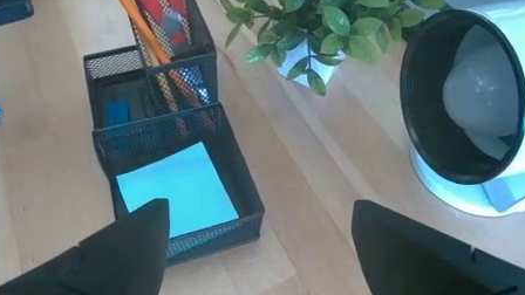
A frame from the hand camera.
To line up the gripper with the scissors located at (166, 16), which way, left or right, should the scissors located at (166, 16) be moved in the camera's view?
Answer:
Right
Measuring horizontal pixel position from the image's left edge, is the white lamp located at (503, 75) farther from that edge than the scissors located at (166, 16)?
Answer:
Yes
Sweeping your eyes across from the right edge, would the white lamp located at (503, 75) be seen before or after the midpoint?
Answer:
Before
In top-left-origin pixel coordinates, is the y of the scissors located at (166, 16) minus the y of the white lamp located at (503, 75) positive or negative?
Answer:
Negative
